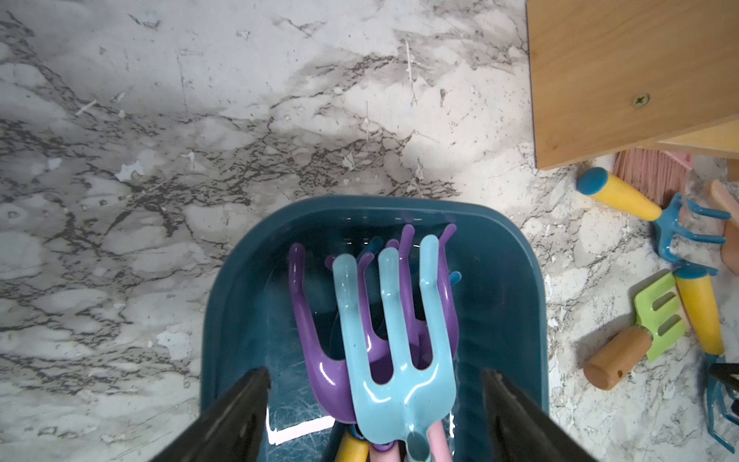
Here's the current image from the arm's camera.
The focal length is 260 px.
In 3D, how far are the fingertips from the light blue fork at [394, 360]? Round it.

3 cm away.

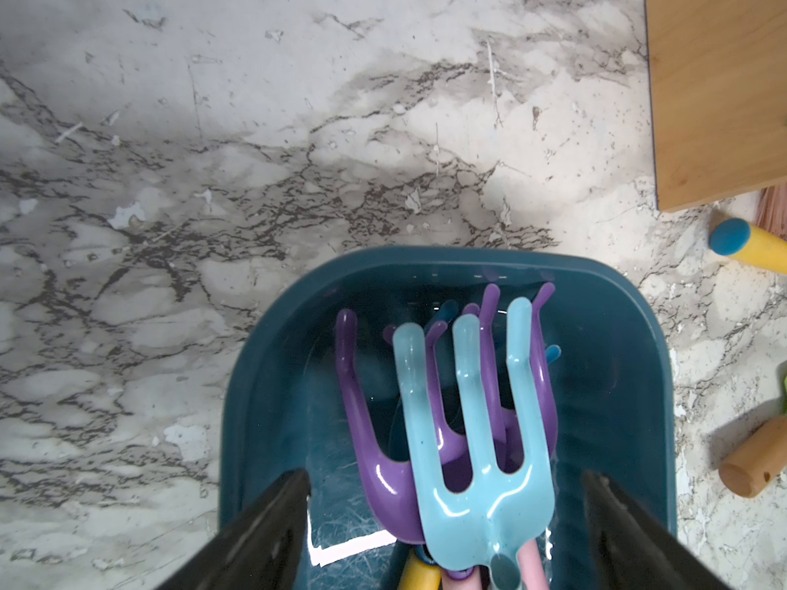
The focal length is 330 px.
In 3D, how far are the fingertips from the light blue rake at [478, 459]? Round it.

3 cm away.

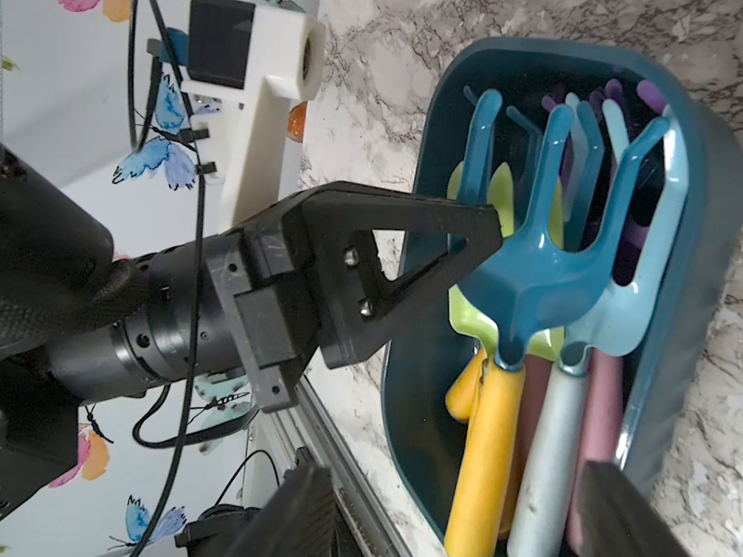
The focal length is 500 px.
In 3D, how far are the fingertips from the teal rake at [524, 274]? Round it.

12 cm away.

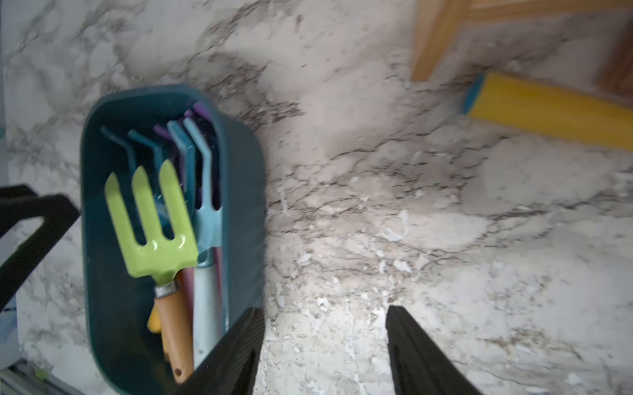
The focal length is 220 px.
In 3D, how far are the fingertips from the yellow handle at [547, 113]? Round it.

16 cm away.

